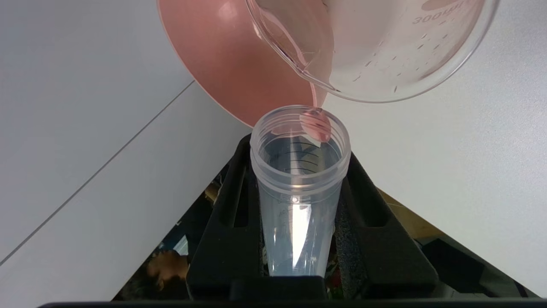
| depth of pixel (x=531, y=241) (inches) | 10.6 |
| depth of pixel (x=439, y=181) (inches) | 11.3 |
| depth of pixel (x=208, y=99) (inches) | 19.6 |
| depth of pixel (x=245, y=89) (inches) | 11.0 |
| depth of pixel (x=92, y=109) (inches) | 11.6 |
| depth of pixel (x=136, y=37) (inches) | 11.3 |
